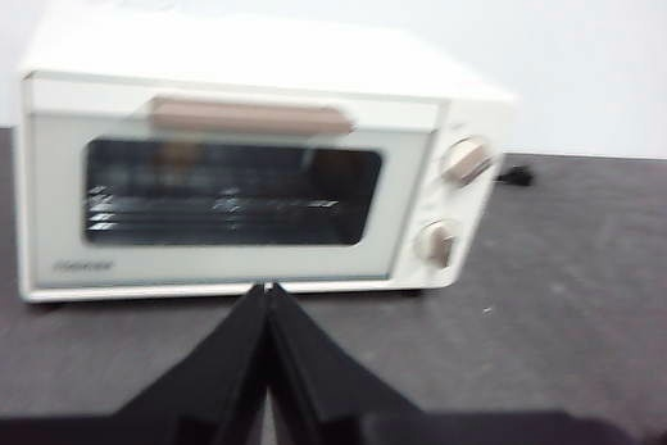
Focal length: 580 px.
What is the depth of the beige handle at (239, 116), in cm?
37.5
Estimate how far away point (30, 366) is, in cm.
41.3
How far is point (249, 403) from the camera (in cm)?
9.7
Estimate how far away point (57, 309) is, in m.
0.466
